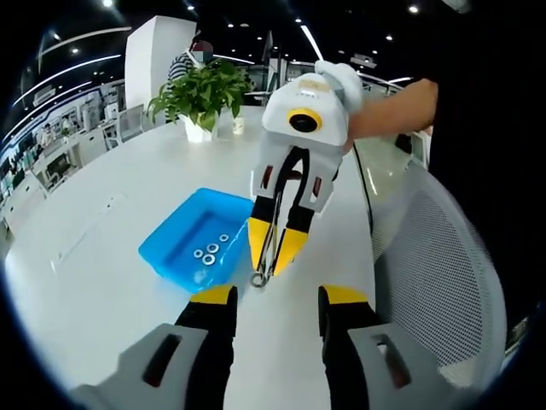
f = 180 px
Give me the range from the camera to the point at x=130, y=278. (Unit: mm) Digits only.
194
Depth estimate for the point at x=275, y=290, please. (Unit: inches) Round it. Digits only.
9
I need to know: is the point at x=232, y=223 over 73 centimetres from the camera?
no
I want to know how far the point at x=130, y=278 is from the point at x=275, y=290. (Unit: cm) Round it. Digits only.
23
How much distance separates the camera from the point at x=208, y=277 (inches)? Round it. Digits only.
9
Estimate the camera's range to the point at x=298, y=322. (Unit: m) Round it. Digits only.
0.19
